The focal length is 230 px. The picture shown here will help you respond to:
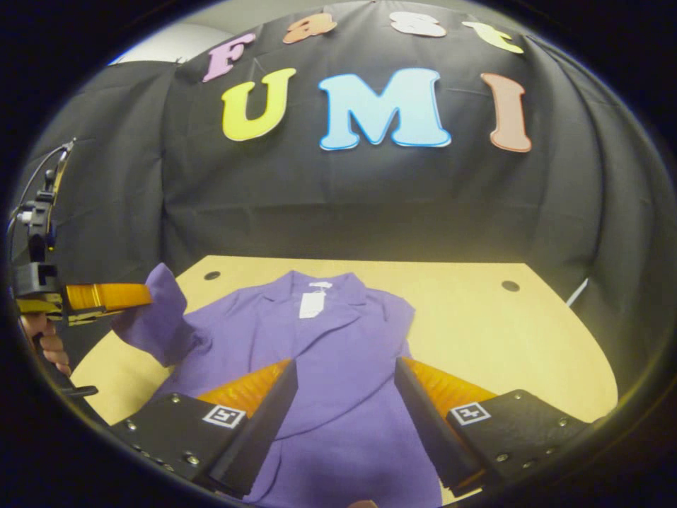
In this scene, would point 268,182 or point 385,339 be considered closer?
point 385,339

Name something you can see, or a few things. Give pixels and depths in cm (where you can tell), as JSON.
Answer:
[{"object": "sleeve cuff", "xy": [158, 314]}, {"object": "light wooden table", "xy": [501, 339], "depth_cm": 30.0}]

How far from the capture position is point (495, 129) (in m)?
0.41

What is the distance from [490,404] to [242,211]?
31.45 inches

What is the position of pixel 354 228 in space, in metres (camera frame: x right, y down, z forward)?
(0.043, -0.080, 0.631)

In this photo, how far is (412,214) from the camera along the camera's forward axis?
572mm

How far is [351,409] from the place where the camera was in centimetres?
21.4

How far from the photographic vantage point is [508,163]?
44.4cm

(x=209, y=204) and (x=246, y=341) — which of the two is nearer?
(x=246, y=341)

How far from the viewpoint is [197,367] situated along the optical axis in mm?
267

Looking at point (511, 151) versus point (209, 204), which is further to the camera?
point (209, 204)

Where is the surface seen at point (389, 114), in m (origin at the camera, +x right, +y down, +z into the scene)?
(0.127, -0.411, 0.476)

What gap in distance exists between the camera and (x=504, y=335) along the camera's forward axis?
30.5 centimetres

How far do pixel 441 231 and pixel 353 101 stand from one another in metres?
0.48

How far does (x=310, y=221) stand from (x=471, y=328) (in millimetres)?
522

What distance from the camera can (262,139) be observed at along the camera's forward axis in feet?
1.99

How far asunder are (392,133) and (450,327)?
525 millimetres

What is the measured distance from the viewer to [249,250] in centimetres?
76.4
